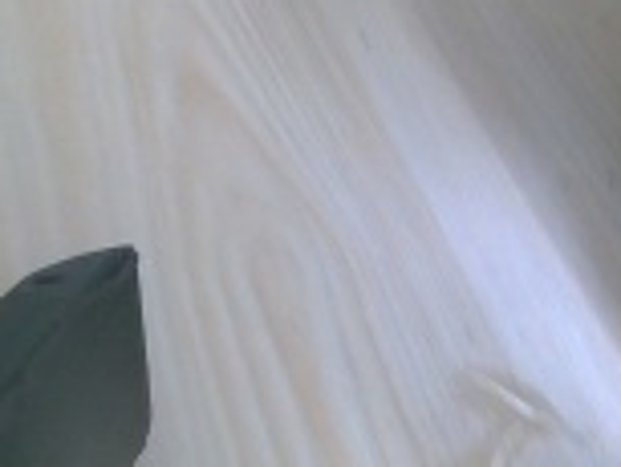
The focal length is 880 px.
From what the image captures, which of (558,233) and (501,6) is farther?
(501,6)

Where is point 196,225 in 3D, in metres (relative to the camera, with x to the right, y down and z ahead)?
(-0.024, -0.002, 0.191)

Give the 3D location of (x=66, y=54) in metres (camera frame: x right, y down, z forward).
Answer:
(-0.060, -0.044, 0.227)

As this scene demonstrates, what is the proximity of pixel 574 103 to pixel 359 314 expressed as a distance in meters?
0.067

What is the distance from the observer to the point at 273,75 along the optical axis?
20.9cm

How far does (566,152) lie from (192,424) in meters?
0.093

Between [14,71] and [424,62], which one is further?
[14,71]

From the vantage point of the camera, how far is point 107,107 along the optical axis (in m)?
0.215

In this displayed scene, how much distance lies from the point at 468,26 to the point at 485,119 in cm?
2.8

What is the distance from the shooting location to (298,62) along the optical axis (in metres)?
0.210

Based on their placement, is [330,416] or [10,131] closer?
[330,416]

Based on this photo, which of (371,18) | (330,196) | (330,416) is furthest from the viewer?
(371,18)

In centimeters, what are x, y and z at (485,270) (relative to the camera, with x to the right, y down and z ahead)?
(3.5, 0.7, 17.1)

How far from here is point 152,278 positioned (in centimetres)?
18.7

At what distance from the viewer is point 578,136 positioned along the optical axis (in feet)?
0.599

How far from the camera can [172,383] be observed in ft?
0.569

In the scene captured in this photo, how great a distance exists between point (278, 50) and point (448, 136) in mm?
50

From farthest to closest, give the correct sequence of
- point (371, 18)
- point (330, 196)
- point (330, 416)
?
point (371, 18), point (330, 196), point (330, 416)

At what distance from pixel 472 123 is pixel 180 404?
84mm

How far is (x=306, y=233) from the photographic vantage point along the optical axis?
184mm

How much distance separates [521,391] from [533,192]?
0.043 meters

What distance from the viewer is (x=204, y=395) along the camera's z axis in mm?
171

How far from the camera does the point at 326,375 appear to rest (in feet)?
0.549
